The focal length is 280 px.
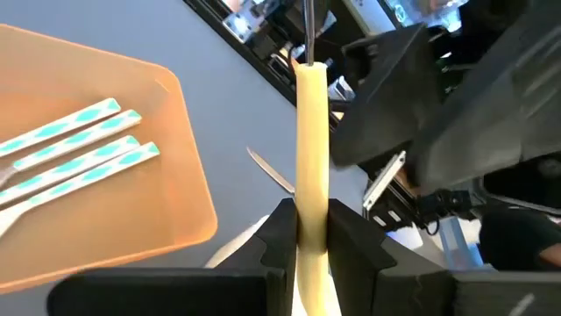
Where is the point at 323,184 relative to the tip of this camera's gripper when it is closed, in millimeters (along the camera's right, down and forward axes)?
(4, -11, -11)

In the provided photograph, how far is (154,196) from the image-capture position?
29.3 cm

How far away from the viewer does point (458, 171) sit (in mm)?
86

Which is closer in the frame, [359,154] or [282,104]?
[359,154]

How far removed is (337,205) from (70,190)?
0.241 m

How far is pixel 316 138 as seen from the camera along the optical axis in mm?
98

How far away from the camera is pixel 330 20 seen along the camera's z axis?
2.760ft

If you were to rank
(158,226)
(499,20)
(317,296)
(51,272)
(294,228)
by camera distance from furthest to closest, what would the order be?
(158,226), (51,272), (499,20), (317,296), (294,228)

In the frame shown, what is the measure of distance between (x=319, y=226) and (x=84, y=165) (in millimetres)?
247

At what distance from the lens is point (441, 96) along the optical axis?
0.456ft

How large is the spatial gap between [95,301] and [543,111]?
0.375 ft

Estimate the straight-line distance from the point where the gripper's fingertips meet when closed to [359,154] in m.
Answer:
0.033

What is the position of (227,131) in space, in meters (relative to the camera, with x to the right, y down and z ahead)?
(-0.082, -0.044, 0.420)

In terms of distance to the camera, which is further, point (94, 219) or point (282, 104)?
point (282, 104)

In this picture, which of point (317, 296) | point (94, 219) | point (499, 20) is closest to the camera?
point (317, 296)

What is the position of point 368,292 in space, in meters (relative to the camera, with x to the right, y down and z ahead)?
(0.019, 0.030, 0.064)

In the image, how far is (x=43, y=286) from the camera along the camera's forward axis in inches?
8.08

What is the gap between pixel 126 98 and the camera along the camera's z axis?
0.301 meters

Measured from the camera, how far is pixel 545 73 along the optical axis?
0.265ft

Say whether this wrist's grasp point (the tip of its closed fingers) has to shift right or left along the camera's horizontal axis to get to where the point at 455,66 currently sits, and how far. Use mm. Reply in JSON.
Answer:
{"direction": "right", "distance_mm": 75}

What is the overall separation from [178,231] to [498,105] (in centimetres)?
28.0

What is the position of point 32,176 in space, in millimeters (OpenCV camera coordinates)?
(-203, 13, 228)

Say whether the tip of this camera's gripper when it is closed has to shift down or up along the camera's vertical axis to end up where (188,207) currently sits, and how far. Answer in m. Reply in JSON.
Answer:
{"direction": "down", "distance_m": 0.026}

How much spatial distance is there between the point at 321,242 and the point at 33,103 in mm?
294

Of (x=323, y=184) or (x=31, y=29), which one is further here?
(x=31, y=29)

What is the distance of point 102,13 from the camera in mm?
356
